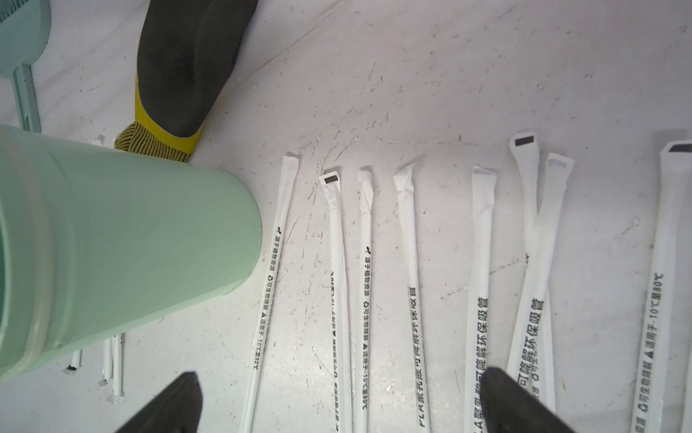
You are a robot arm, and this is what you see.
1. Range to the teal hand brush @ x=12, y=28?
0.322 metres
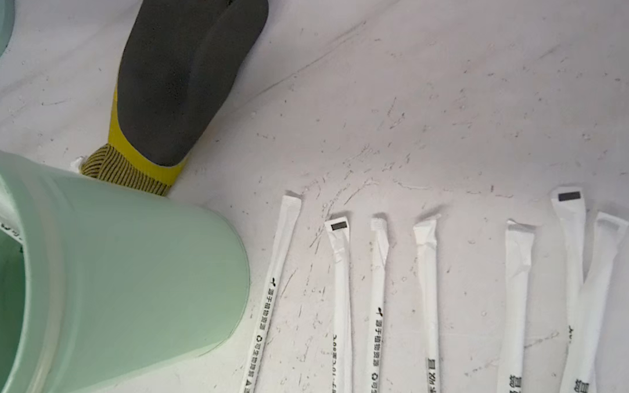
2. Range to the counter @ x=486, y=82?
0.246 metres
